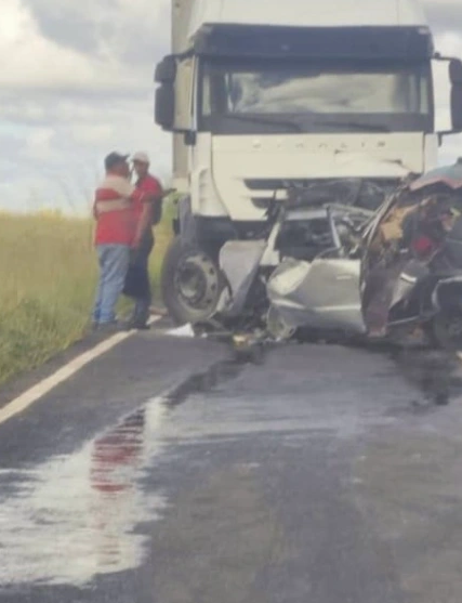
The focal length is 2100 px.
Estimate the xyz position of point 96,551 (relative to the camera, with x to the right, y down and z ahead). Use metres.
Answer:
(-0.56, 1.04, 8.72)

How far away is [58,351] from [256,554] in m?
11.0

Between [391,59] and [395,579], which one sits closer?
[395,579]

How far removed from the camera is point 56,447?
488 inches

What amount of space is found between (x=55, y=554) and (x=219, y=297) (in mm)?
13335

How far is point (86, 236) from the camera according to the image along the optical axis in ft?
122

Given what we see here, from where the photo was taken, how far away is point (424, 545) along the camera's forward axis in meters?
8.81

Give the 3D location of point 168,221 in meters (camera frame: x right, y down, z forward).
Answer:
(-1.17, -1.49, 39.37)

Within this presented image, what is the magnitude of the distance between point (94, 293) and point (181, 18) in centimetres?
368

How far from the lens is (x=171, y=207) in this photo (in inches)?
1312

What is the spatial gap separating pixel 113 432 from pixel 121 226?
9253mm

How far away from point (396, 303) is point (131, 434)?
600 cm

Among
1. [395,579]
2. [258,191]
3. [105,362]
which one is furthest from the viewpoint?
[258,191]

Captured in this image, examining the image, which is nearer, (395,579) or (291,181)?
(395,579)

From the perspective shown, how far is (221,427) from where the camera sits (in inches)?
526

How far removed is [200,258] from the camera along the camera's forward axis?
22.0 metres

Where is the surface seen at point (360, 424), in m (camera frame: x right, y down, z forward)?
(0.83, 0.78, 13.34)

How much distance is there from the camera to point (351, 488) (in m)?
10.5

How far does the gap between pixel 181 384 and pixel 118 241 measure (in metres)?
6.10

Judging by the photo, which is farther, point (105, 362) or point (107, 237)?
point (107, 237)

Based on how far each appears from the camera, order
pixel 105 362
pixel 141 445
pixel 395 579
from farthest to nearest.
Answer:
pixel 105 362
pixel 141 445
pixel 395 579

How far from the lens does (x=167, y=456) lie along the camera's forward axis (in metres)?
11.9

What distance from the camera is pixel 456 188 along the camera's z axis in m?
19.0
